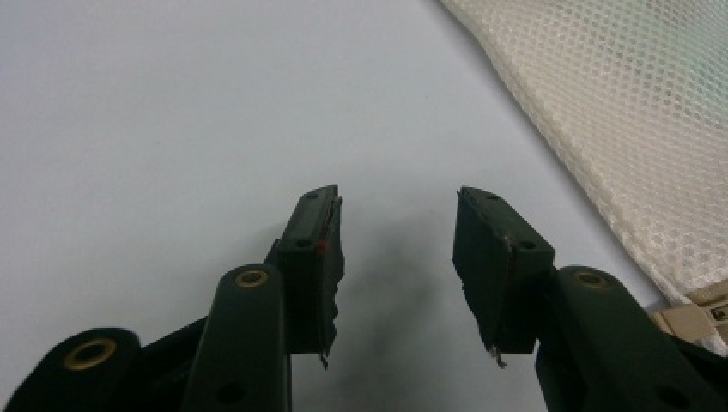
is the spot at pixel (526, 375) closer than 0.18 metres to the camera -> yes
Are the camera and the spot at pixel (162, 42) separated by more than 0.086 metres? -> yes
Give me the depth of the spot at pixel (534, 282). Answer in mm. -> About 72 millimetres.
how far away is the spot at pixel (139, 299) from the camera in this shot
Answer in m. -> The spot at pixel (139, 299) sits about 0.118 metres away.
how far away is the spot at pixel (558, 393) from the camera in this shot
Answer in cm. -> That's 6.4 centimetres.
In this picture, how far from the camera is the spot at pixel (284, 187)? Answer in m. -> 0.138 metres or so.
